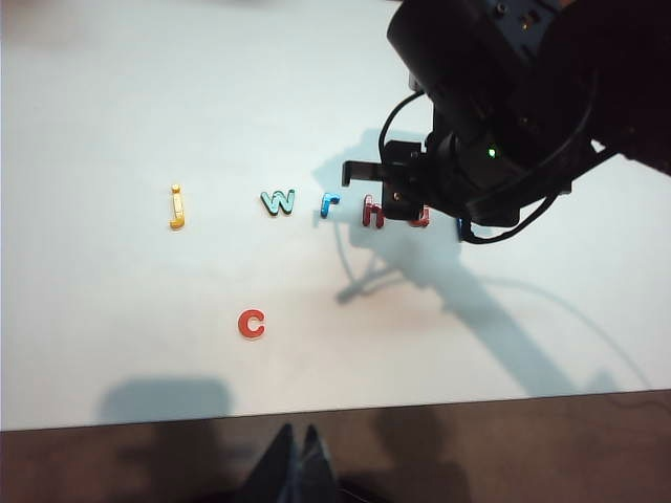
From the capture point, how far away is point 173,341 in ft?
1.292

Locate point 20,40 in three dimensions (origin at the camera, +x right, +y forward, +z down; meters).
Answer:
(-0.315, 0.462, -0.207)

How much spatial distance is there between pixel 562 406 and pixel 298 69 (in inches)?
35.16

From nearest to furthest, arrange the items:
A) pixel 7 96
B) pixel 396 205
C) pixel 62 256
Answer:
pixel 396 205 → pixel 62 256 → pixel 7 96

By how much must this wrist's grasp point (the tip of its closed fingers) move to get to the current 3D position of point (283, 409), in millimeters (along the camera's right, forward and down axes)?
(-41, 298, 91)

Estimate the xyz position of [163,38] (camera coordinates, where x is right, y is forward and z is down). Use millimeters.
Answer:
(-187, 494, -222)

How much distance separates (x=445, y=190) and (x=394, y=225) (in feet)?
0.527

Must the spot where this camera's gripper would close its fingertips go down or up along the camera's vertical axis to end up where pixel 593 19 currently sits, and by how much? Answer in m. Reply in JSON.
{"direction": "up", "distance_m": 0.119}

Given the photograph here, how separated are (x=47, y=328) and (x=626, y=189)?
597 millimetres

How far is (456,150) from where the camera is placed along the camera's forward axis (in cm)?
27.2

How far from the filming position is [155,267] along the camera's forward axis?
411 mm

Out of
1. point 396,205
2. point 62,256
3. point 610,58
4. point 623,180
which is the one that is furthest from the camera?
point 623,180

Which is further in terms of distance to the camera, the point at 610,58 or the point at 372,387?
the point at 372,387

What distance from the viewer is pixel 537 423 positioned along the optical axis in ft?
3.303

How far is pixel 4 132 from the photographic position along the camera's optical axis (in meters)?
0.427

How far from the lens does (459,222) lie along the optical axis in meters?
0.487

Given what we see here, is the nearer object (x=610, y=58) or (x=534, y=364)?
(x=610, y=58)

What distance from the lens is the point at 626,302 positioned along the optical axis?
49.4cm

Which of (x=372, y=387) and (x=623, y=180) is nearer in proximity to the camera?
(x=372, y=387)

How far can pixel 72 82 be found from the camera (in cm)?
45.7

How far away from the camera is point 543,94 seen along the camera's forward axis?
19.5 cm

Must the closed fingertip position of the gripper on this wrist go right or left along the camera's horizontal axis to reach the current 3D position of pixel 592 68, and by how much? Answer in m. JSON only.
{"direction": "right", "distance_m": 0.100}

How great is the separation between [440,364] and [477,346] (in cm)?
4.1

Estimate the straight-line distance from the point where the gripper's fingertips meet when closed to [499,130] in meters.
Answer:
0.182

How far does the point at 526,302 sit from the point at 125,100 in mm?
438

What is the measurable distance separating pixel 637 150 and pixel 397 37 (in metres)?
0.122

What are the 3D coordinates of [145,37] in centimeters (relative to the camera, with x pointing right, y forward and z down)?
(-20.4, 49.1, -22.1)
